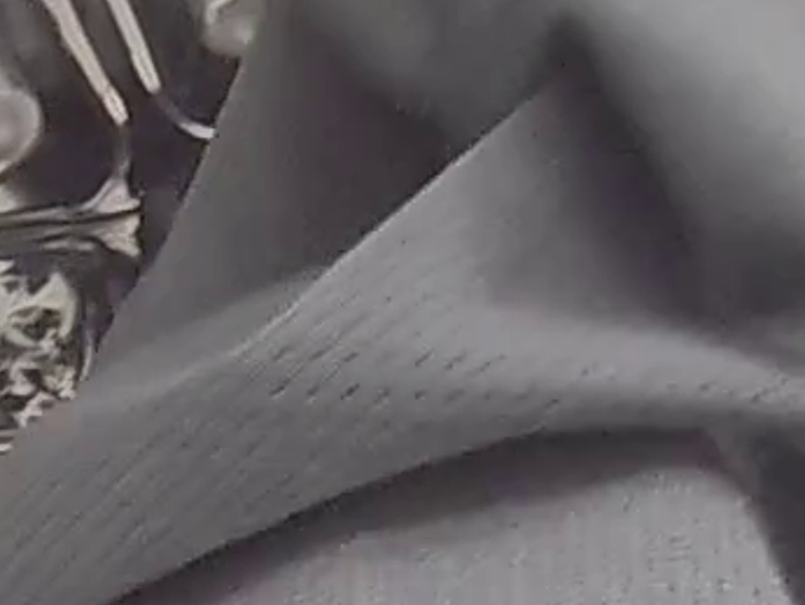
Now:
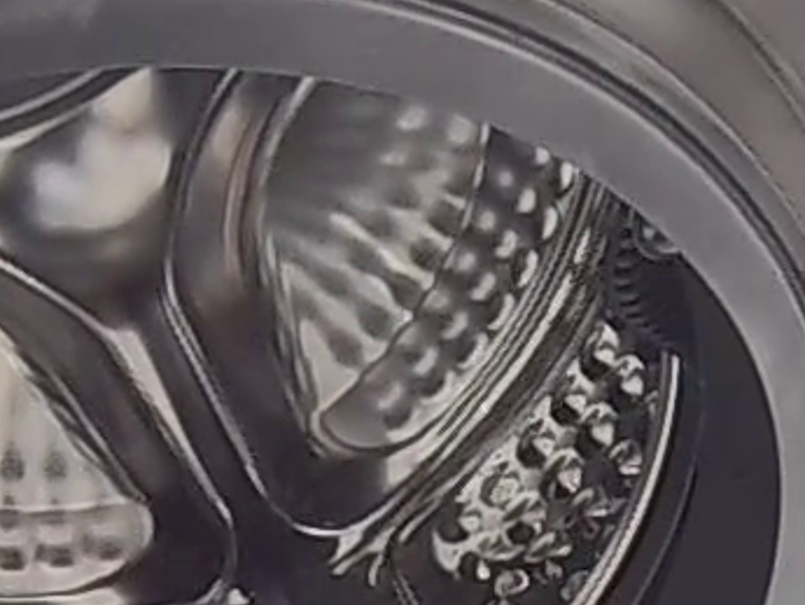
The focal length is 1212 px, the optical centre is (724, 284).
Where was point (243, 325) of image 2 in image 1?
out of view
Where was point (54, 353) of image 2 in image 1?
out of view
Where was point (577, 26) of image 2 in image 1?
out of view
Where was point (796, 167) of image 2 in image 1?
out of view
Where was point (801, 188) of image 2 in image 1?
out of view
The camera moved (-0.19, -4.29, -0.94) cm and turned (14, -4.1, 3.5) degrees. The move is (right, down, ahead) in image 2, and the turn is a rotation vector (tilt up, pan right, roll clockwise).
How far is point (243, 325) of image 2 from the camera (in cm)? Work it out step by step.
Match in image 1: out of view, so can't triangulate
Estimated depth ~ 50.6 cm
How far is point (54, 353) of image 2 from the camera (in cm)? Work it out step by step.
Match in image 1: out of view, so can't triangulate
Estimated depth ~ 46.7 cm
